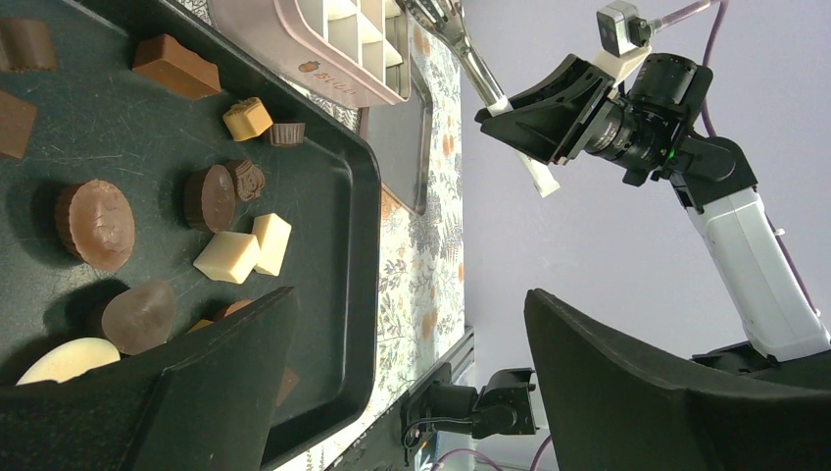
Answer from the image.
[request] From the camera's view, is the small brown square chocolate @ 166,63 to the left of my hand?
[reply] Yes.
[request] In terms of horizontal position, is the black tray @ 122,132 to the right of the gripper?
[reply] No.
